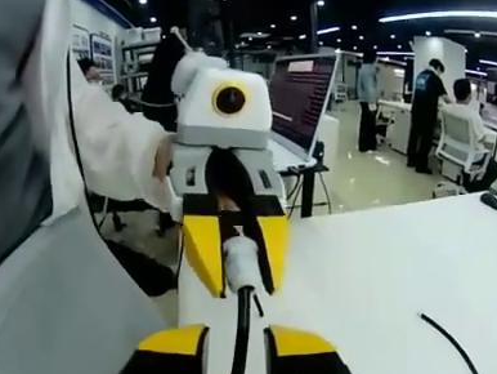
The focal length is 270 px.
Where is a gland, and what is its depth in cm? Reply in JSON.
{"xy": [238, 261], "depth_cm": 15.1}
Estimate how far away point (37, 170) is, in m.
0.21
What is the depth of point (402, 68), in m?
4.64
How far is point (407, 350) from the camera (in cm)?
30.8
